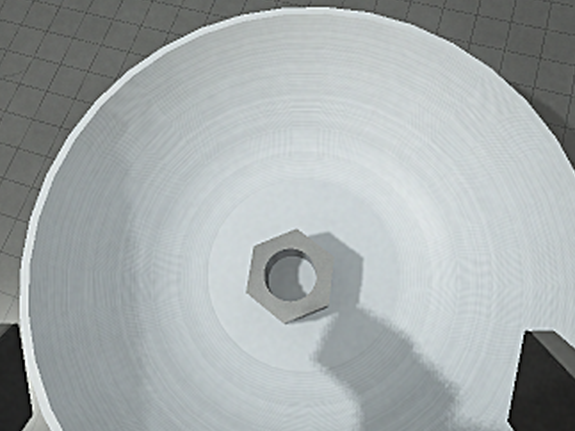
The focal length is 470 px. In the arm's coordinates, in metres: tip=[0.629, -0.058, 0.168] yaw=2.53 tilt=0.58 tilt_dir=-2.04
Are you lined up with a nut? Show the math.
Nut: at (289, 250)
Going straight down, the gripper lands at: (292, 358)
Gap right in the picture: about -0.001 m
Gap up in the picture: about 0.041 m
Picture right, in the arm's axes = (cos(yaw), sin(yaw)) = (cos(2.53), sin(2.53)) = (-0.819, 0.574)
Picture up, in the arm's axes = (-sin(yaw), cos(yaw)) = (-0.574, -0.819)
Move = gap right * picture right + gap up * picture up = -0.001 * (-0.819, 0.574) + 0.041 * (-0.574, -0.819) = (-0.023, -0.034) m
Goal = tip + move = (0.629, -0.058) + (-0.023, -0.034) = (0.606, -0.092) m
Distance to move = sqrt((-0.023)^2 + (-0.034)^2) = 0.041 m
Lined up (within 0.02 m)? 0.041 >= 0.02, so no
